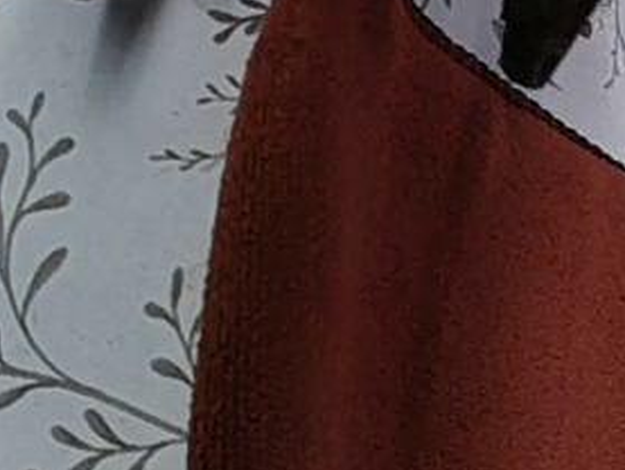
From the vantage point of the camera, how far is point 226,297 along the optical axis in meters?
0.12

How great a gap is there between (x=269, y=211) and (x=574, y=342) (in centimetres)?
7.9

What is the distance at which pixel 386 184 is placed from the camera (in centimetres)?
15.2

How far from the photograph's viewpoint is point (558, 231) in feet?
0.56

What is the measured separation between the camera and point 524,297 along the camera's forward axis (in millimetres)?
161

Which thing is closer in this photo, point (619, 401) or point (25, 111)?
point (25, 111)

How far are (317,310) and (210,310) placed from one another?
0.02 metres

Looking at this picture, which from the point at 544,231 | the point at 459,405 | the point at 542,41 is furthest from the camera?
the point at 544,231

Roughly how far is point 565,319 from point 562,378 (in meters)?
0.01

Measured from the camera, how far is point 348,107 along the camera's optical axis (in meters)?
0.15

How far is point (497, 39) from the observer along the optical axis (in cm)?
19.4

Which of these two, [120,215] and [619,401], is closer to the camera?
[120,215]

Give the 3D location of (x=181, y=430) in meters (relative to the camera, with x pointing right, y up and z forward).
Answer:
(-0.022, -0.034, 0.129)

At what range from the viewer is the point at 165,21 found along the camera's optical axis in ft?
0.49

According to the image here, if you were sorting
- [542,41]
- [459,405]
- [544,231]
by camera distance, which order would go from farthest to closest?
[544,231] > [459,405] > [542,41]

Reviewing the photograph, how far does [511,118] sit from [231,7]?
0.226 feet

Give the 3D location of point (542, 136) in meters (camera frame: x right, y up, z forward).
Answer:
(0.055, 0.024, 0.178)

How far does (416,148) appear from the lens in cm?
15.9

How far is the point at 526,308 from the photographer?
161 millimetres

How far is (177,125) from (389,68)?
1.88 inches

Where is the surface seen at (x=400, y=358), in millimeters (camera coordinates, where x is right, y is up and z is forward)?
(17, -23, 143)

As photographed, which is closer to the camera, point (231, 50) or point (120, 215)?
point (120, 215)

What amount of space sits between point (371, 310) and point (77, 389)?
0.05m
